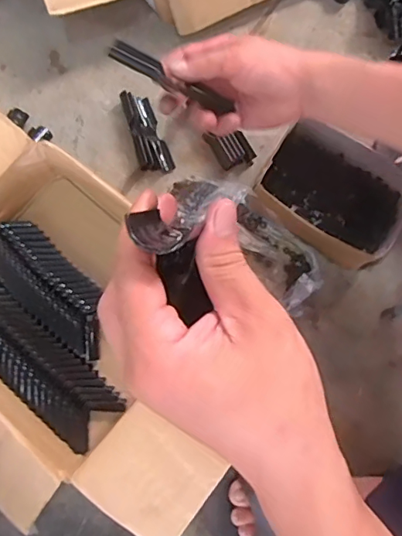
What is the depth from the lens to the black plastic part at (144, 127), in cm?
77.3
